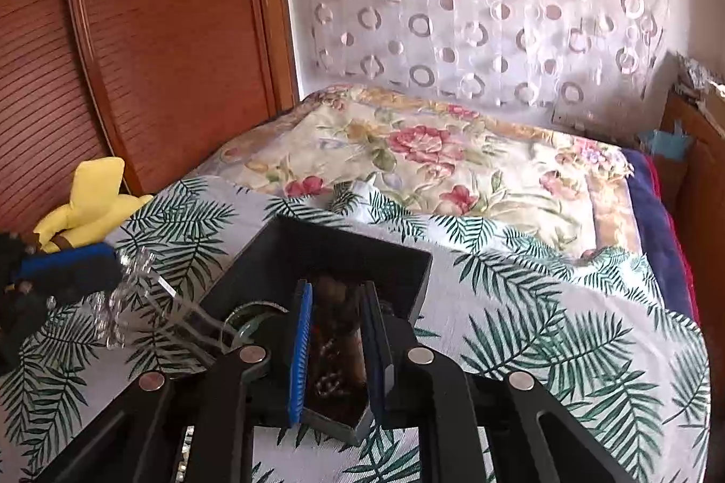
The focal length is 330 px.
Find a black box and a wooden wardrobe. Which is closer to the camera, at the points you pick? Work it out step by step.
Black box: at (290, 251), depth ≈ 26.9 cm
Wooden wardrobe: at (97, 2), depth ≈ 55.1 cm
Depths: 26.9 < 55.1
Answer: black box
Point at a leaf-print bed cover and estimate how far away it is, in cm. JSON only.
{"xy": [590, 326], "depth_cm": 20.0}
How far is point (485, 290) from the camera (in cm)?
25.1
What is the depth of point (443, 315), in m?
0.238
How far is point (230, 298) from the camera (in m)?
0.223
